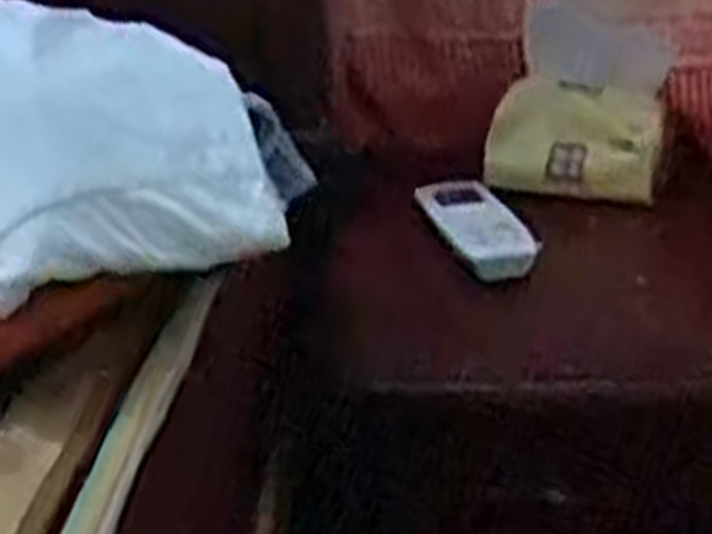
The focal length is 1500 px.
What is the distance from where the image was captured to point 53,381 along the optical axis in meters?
0.72

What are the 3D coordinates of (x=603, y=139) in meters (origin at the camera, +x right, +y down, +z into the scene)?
(0.185, -0.095, 1.128)

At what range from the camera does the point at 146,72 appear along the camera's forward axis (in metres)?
0.86

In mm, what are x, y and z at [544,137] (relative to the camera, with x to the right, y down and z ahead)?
(142, -97, 1133)

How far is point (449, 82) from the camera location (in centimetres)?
122.1

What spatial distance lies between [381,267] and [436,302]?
0.149 ft

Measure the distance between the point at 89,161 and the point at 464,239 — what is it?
35.6cm

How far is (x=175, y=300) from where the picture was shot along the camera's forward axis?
30.15 inches

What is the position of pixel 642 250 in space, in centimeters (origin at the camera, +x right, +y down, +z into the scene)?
(21.7, -1.2, 113.1)

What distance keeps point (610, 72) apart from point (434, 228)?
202mm

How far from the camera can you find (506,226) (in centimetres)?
103.6

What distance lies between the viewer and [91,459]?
26.66 inches

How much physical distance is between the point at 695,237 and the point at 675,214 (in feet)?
0.07

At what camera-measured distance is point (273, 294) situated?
102.5 cm

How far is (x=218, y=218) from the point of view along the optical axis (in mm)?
782

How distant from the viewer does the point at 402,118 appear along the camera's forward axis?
1.26m
